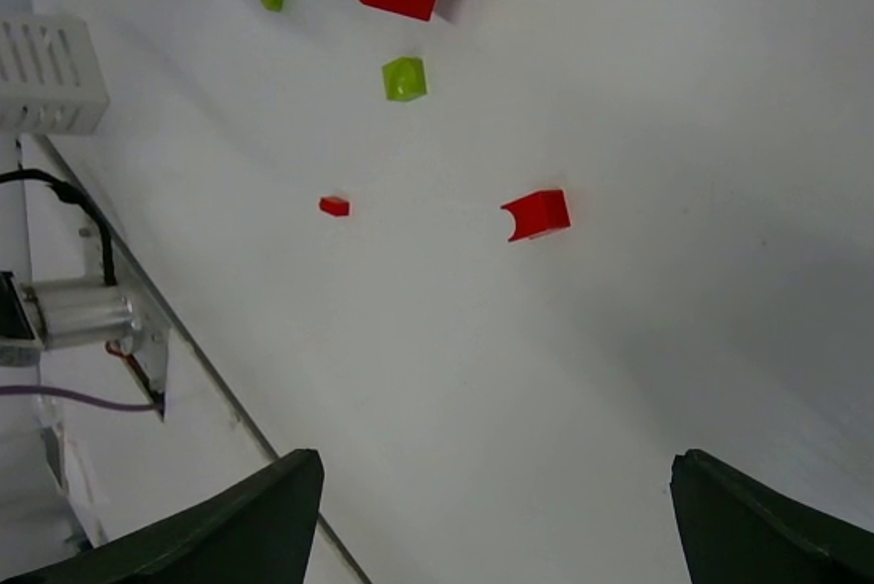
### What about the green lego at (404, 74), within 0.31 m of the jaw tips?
Yes

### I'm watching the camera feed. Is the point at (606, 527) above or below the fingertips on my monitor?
Below

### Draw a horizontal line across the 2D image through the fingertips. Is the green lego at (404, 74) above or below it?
Above

